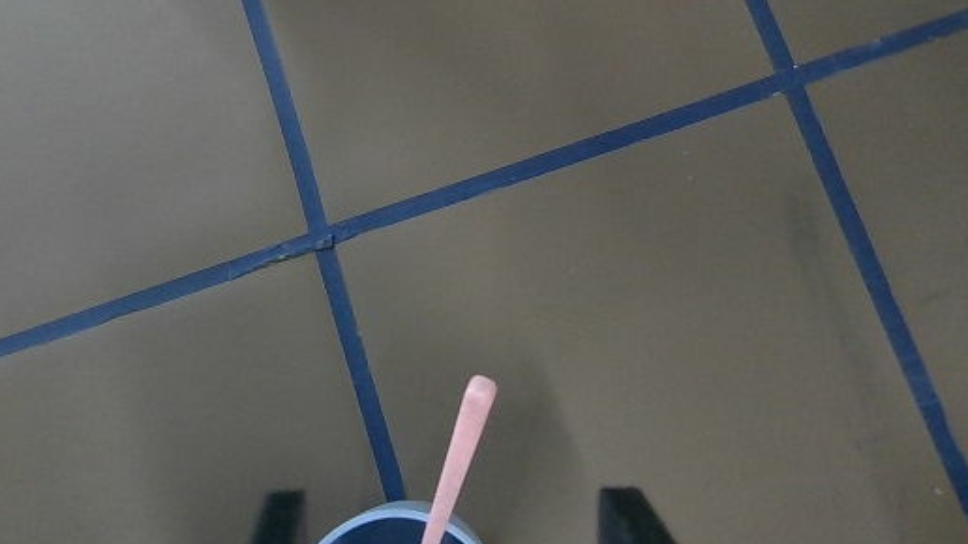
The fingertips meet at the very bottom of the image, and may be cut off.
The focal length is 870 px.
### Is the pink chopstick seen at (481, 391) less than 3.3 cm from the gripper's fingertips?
no

